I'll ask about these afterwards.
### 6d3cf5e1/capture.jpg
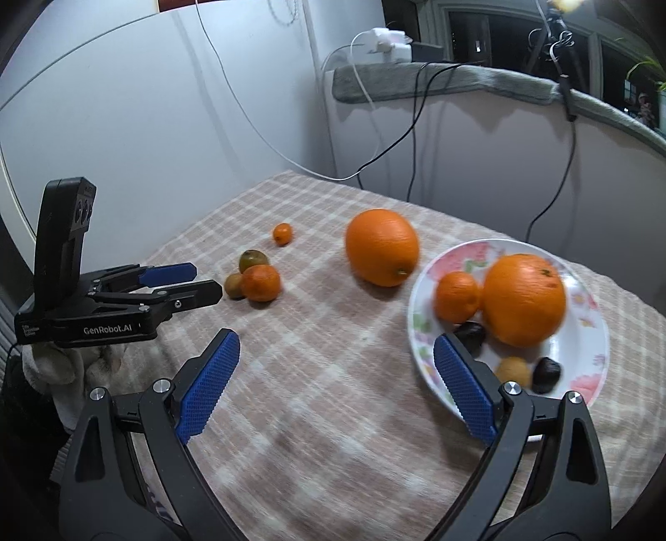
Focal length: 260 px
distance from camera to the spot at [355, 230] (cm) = 22
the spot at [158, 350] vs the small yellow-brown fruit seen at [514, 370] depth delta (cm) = 8
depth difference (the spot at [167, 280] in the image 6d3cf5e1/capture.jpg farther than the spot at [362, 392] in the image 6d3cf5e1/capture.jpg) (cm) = 4
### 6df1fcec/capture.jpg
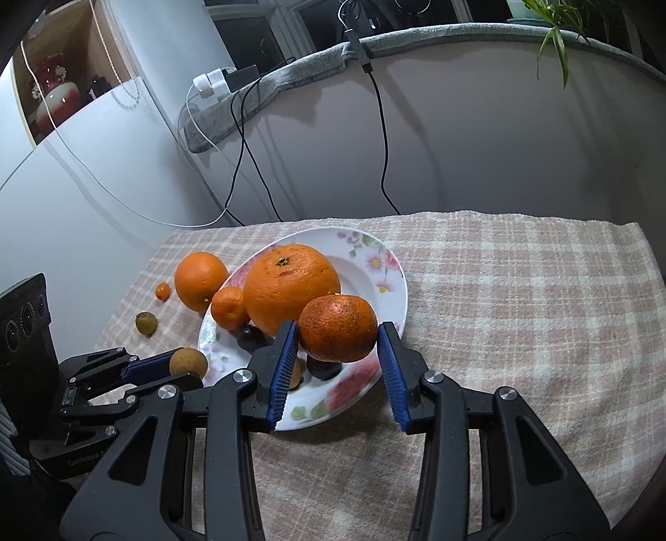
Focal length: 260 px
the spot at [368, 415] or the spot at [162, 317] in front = spot at [368, 415]
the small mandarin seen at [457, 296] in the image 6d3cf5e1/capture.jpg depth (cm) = 16
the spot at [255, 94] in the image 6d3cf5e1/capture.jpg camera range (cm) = 38
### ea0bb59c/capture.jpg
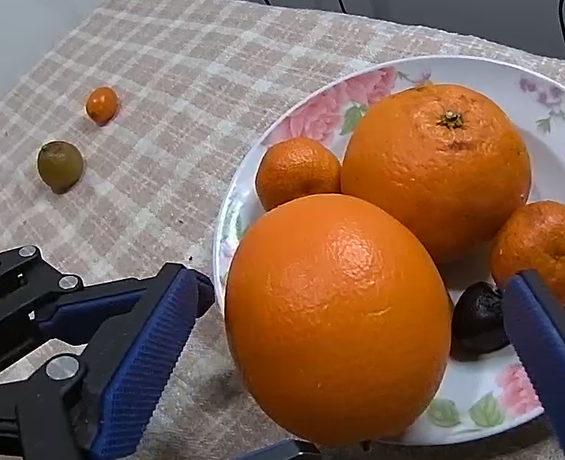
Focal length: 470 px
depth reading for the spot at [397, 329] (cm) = 11
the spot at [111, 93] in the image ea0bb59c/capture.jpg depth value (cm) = 34
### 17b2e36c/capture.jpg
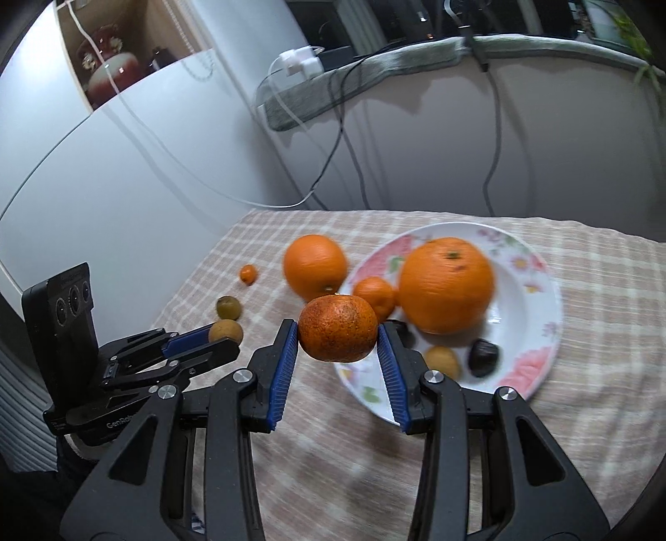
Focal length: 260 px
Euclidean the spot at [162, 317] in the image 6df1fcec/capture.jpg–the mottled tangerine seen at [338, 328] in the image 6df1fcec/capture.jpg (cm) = 32
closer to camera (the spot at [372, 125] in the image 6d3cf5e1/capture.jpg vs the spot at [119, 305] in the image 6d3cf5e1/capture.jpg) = spot at [119, 305] in the image 6d3cf5e1/capture.jpg
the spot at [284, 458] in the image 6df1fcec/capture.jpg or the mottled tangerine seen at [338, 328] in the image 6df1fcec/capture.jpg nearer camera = mottled tangerine seen at [338, 328] in the image 6df1fcec/capture.jpg
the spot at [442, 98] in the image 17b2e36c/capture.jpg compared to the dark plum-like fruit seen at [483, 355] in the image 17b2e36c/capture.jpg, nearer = dark plum-like fruit seen at [483, 355] in the image 17b2e36c/capture.jpg
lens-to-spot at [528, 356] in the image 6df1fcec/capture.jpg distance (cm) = 12
